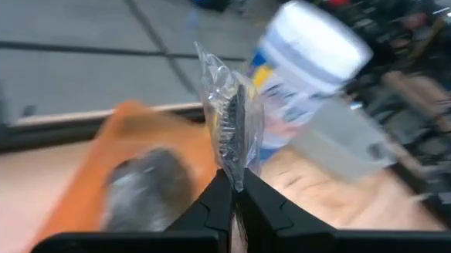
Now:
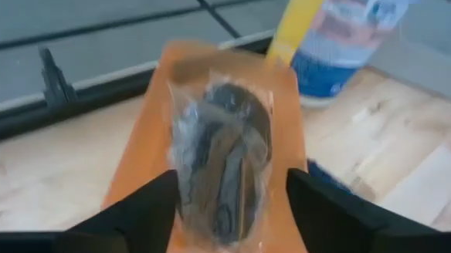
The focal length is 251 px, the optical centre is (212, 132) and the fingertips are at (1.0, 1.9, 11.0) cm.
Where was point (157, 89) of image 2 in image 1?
[101, 145]
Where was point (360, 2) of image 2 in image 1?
[280, 105]
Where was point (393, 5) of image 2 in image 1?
[305, 111]
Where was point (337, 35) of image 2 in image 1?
[265, 123]
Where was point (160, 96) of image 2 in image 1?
[103, 152]
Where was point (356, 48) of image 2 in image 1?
[275, 136]
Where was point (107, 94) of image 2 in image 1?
[48, 136]
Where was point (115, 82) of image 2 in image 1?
[59, 125]
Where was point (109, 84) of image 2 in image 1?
[52, 126]
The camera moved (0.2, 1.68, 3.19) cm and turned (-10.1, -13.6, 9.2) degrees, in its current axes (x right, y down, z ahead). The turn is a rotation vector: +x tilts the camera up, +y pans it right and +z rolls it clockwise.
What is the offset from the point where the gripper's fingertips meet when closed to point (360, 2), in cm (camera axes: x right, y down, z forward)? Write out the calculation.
In image 1: (280, 105)
Lens distortion: small
With the camera's turn undone = (280, 105) rotated by (10.1, 13.6, -9.2) degrees = (344, 36)
Shift in y = 36 - 2 = 34 px
Pixels from centre = 36 - 132 = -96 px
Depth = (focal length * move down - pixels from centre * move ahead) / shift = (251 * 1.68 - (-96) * 3.19) / 34 = (421.68 - (-306.24)) / 34 = 727.92 / 34 = 21.4 cm
Right of the camera ≈ 12.8 cm
Down from the camera ≈ -11.3 cm
Offset = (right, down, depth) - fingertips = (12.8, -11.3, 21.4) - (1.0, 1.9, 11.0) = (11.8, -13.2, 10.4) cm
Between the fingers? no
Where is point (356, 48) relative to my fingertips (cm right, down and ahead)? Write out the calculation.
In image 1: (275, 136)
Lens distortion: small
With the camera's turn undone = (275, 136) rotated by (10.1, 13.6, -9.2) degrees = (341, 73)
Shift in y = 73 - 48 = 25 px
Pixels from centre = 73 - 132 = -59 px
Depth = (focal length * move down - pixels from centre * move ahead) / shift = (251 * 1.68 - (-59) * 3.19) / 25 = (421.68 - (-188.21)) / 25 = 609.89 / 25 = 24.4 cm
Right of the camera ≈ 14.2 cm
Down from the camera ≈ -8.3 cm
Offset = (right, down, depth) - fingertips = (14.2, -8.3, 24.4) - (1.0, 1.9, 11.0) = (13.2, -10.2, 13.4) cm
Between the fingers? no
